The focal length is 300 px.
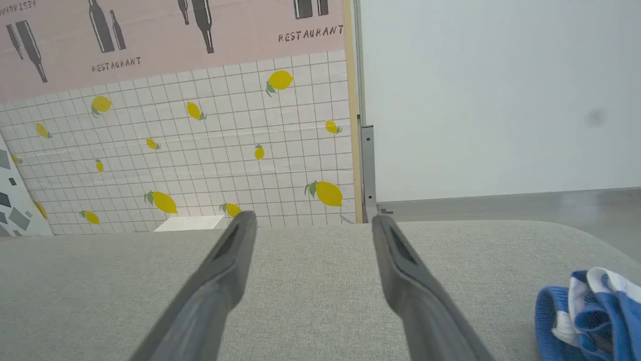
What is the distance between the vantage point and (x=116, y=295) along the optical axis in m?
0.33

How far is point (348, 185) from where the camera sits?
923 mm

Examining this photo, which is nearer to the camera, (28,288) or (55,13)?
(28,288)

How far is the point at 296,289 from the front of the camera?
0.31 meters

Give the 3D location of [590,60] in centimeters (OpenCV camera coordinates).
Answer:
(76.3, -34.1, 88.2)

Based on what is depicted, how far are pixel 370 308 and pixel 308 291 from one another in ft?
0.21

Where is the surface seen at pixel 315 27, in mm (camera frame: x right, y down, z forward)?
(-13, -390, 787)

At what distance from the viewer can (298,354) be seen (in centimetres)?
23.9

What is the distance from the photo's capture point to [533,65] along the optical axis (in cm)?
90.4

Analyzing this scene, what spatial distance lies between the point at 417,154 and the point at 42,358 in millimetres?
1009

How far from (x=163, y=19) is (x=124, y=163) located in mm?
476

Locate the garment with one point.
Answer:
(627,342)

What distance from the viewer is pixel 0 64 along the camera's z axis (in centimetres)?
89.4

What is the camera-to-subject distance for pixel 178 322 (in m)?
0.06

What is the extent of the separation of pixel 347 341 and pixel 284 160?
0.71 m

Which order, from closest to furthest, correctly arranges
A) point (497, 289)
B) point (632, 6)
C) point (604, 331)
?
point (604, 331) < point (497, 289) < point (632, 6)

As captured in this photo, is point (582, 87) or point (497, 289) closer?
point (497, 289)

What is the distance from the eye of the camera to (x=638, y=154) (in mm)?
961
